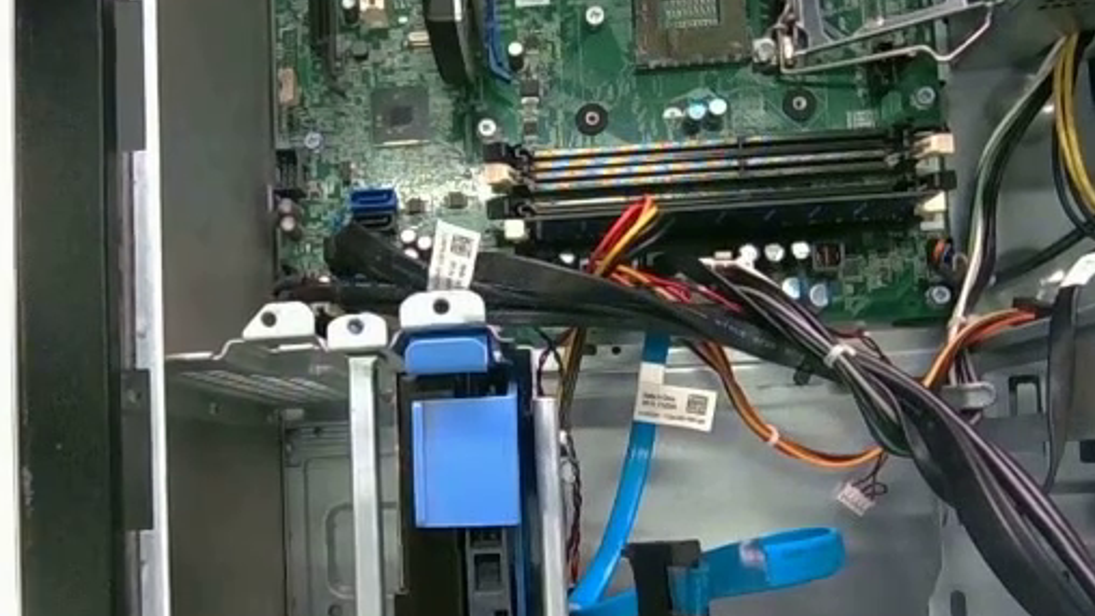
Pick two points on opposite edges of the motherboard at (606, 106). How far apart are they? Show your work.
Physical size: about 24.3 cm
Endpoints: (276, 106), (943, 106)
Apparent size = 943 - 276 = 667 px
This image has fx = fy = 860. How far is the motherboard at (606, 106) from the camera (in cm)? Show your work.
Depth = focal length * physical size / apparent size = 860 * 24.3 / 667 = 31.3 cm
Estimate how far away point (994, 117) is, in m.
0.309
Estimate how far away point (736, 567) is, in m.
0.207
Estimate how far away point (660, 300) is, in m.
0.245
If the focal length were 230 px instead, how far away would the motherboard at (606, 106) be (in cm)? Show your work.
Depth = focal length * physical size / apparent size = 230 * 24.3 / 667 = 8.4 cm
